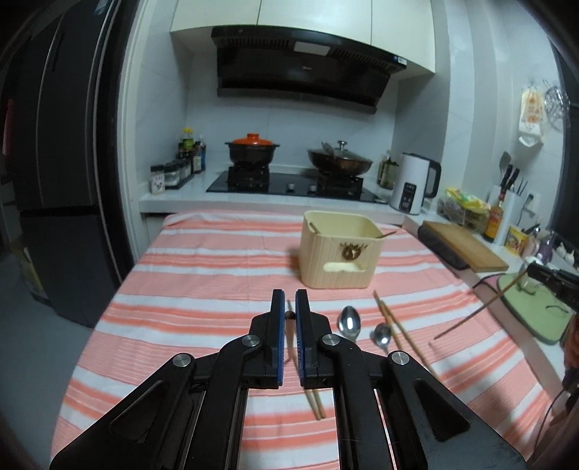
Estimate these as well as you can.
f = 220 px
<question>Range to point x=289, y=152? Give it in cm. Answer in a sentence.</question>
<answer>Point x=289, y=152 lies at roughly 124.8 centimeters from the camera.</answer>
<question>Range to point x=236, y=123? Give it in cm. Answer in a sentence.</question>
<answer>Point x=236, y=123 lies at roughly 113.2 centimeters from the camera.</answer>
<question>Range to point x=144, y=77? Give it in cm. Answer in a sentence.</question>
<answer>Point x=144, y=77 lies at roughly 52.5 centimeters from the camera.</answer>
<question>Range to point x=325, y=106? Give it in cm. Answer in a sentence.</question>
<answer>Point x=325, y=106 lies at roughly 113.1 centimeters from the camera.</answer>
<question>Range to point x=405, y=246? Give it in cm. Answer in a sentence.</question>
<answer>Point x=405, y=246 lies at roughly 67.6 centimeters from the camera.</answer>
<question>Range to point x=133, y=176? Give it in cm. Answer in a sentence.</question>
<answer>Point x=133, y=176 lies at roughly 63.0 centimeters from the camera.</answer>
